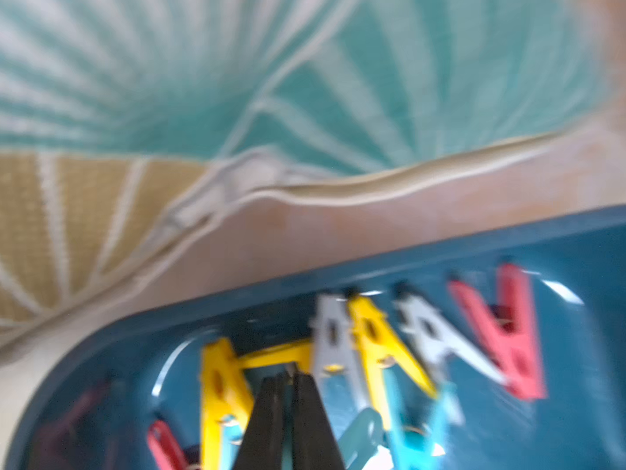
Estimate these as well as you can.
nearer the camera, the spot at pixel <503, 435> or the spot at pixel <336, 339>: The spot at pixel <336, 339>
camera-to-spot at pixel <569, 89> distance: 7.4 centimeters
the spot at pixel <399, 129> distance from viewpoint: 6.3 centimeters
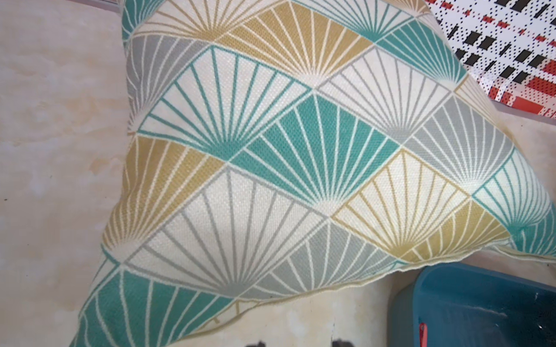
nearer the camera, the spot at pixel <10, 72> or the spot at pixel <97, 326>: The spot at pixel <97, 326>
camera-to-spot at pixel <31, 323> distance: 23.9 centimeters
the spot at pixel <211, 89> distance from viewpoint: 18.9 centimeters
